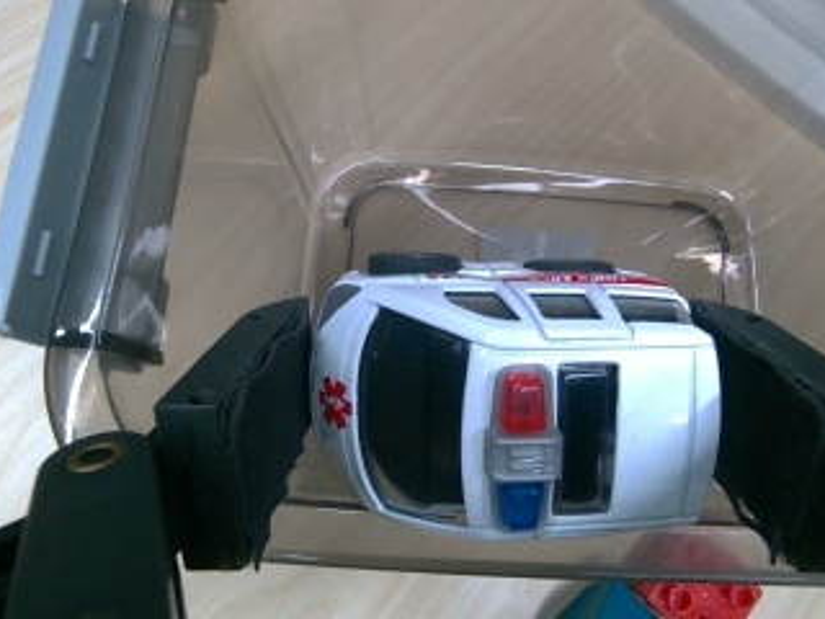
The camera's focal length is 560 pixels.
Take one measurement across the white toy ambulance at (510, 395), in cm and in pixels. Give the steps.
Actual span ≈ 6.0 cm
Opposite edges: (313, 395), (715, 395)
Apparent span = 715 - 313 = 402 px
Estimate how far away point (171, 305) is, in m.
0.126
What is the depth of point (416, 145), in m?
0.257
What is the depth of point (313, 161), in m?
0.249
